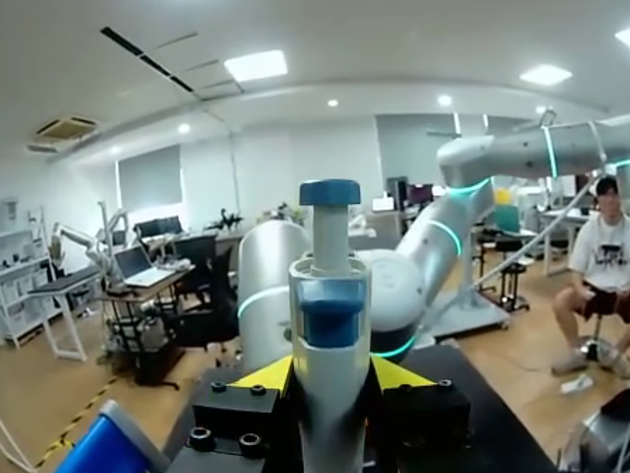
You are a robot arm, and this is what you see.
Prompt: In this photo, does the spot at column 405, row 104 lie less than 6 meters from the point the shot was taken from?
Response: Yes

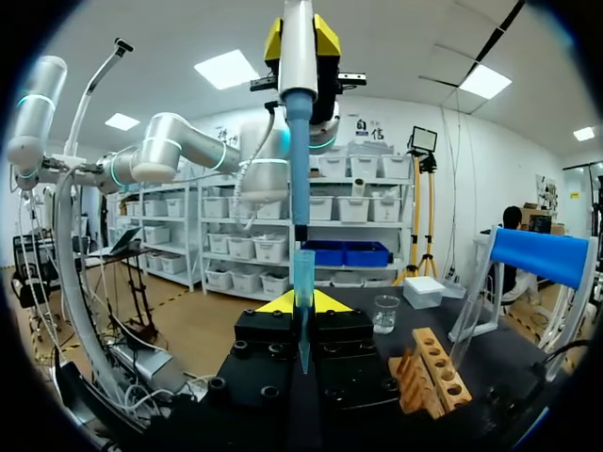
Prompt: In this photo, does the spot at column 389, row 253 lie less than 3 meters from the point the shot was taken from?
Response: Yes

